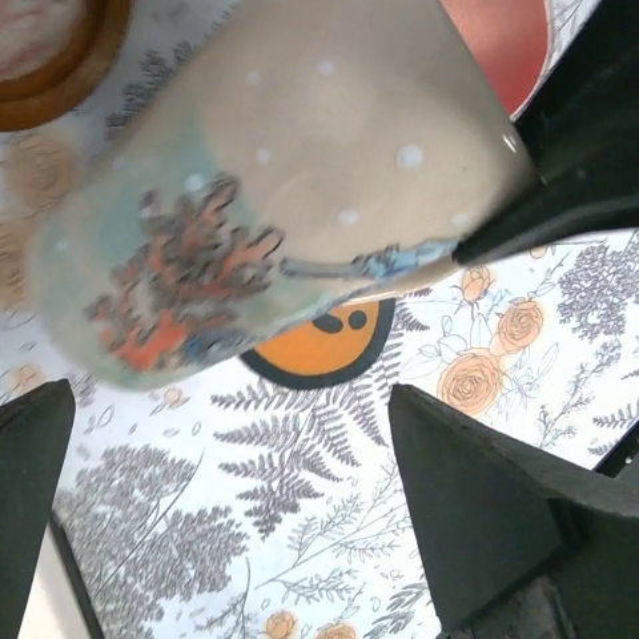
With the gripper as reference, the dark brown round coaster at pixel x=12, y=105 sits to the left.
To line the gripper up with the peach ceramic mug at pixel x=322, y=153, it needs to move 21 millimetres to the right.
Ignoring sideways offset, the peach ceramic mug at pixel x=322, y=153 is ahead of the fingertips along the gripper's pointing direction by 28 millimetres.
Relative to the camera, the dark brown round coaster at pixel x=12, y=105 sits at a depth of 210 millimetres.
